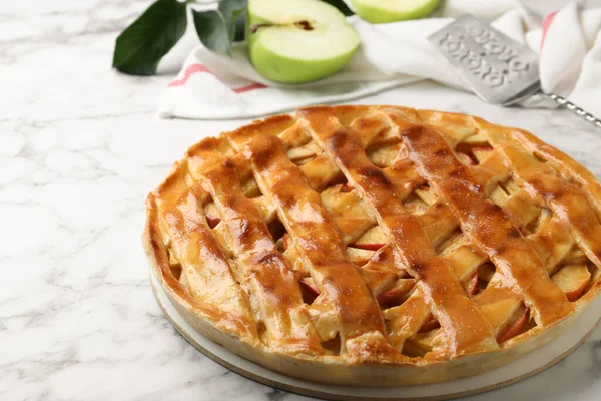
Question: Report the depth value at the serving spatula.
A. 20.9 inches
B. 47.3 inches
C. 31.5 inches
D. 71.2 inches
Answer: C. 31.5 inches

